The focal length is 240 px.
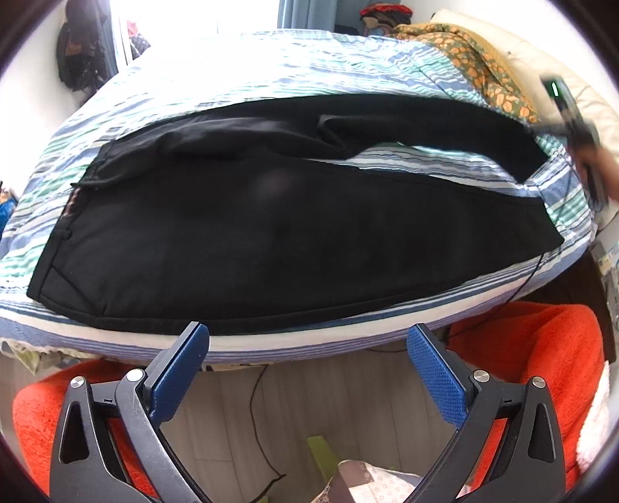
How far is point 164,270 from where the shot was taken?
18.6 cm

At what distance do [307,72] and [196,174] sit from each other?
0.56 metres

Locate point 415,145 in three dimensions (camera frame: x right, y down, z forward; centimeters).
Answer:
(17.7, -17.8, 32.4)

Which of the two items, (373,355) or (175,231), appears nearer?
(175,231)

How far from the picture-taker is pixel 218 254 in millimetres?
199

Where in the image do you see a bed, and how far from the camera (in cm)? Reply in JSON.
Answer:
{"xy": [271, 65], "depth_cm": 55.7}

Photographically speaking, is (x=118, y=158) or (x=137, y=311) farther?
(x=118, y=158)

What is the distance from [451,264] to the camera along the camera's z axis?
232 mm

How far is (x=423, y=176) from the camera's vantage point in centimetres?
29.4

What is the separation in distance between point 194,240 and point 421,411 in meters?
0.76

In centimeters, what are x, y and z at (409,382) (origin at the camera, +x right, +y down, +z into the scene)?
(31.3, 38.0, 59.7)

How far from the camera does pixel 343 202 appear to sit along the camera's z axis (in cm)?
24.3

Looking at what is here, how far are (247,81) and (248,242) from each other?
0.50 metres

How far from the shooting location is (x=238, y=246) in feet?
0.67

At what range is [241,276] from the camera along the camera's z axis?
0.20m

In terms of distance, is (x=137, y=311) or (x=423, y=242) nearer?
(x=137, y=311)

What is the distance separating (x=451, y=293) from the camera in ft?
0.77

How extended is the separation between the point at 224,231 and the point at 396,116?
0.997 feet
